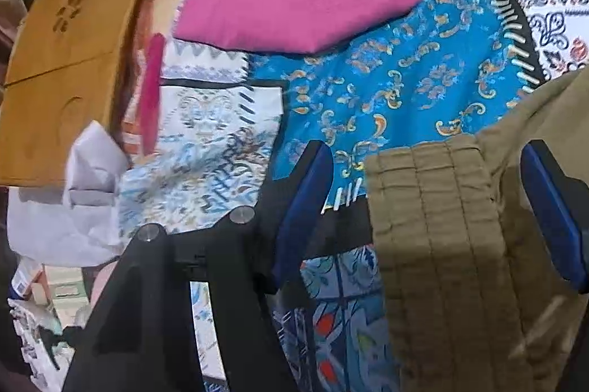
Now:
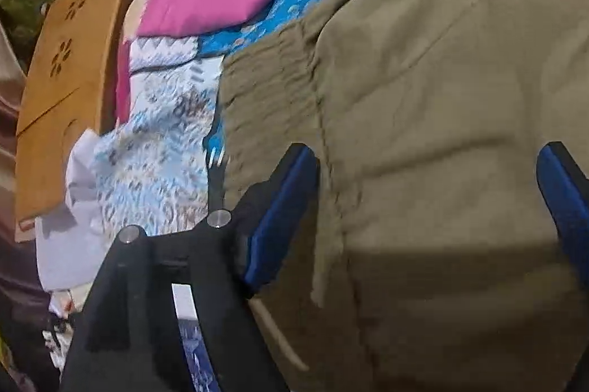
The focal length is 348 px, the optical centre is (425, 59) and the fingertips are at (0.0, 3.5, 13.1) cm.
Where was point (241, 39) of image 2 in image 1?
[304, 72]
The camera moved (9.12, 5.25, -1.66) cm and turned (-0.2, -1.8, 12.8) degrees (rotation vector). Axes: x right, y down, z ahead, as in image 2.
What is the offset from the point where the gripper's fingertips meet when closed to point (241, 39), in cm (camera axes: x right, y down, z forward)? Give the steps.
Match in image 1: (304, 72)
Lens distortion: too large to triangulate
Depth by eye ≈ 31.3 cm
Right of the camera ≈ -18.3 cm
Down from the camera ≈ -2.0 cm
From the fingertips = (right, down, depth) - fingertips = (-18.3, -2.0, 31.3) - (0.0, 3.5, 13.1) = (-18.3, -5.5, 18.2) cm
Between the fingers? no
